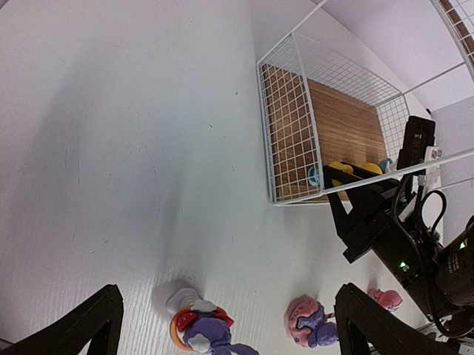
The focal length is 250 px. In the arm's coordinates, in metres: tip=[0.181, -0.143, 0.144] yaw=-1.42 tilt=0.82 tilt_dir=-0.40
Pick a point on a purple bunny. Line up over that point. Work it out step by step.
Purple bunny: at (209, 336)
Spot straight below the gripper: (152, 261)
Gap right in the image: about 0.024 m
Gap up in the image: about -0.048 m
Image right, in the arm's axes = (cos(yaw), sin(yaw)) = (cos(-1.42), sin(-1.42)) = (0.150, -0.989)
Image up, in the arm's axes = (-sin(yaw), cos(yaw)) = (0.989, 0.150)
Move = gap right * image right + gap up * image up = 0.024 * (0.150, -0.989) + (-0.048) * (0.989, 0.150) = (-0.044, -0.031) m
Goal = tip + move = (0.181, -0.143) + (-0.044, -0.031) = (0.137, -0.174) m
Distance to move = sqrt((-0.044)^2 + (-0.031)^2) = 0.054 m
Already lined up (within 0.02 m)? 0.054 >= 0.02, so no
